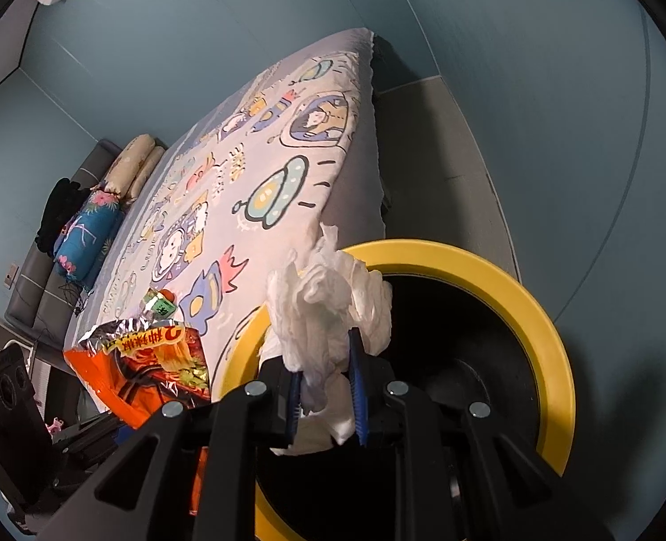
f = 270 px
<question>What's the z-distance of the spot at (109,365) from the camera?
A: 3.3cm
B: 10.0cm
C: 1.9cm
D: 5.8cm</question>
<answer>B</answer>
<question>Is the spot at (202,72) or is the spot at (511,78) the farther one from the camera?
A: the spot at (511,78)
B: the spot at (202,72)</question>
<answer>B</answer>
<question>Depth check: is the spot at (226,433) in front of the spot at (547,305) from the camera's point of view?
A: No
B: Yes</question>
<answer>B</answer>
